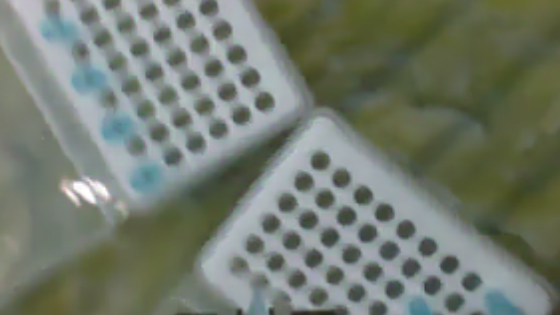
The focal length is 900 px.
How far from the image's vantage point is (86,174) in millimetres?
439

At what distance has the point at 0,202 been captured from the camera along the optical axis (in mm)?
446

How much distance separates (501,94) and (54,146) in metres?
0.21

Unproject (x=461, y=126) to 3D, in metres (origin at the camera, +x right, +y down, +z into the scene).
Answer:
(0.083, -0.014, 0.415)

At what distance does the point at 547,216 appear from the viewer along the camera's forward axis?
16.27 inches

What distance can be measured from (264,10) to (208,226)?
0.11 m

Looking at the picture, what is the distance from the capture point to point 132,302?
442 mm

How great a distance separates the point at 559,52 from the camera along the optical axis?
1.332 feet

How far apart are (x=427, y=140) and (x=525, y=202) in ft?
0.17

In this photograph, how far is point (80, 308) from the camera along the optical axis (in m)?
0.45

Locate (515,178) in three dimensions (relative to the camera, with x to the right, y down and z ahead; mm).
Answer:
(107, 9, 414)

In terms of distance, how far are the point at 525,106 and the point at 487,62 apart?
26 millimetres

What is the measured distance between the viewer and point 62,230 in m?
0.44

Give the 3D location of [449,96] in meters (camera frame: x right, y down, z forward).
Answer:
(0.078, -0.028, 0.414)

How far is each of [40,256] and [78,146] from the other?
5.7 centimetres

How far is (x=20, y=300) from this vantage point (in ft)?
1.47

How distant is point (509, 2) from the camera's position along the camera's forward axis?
407 mm
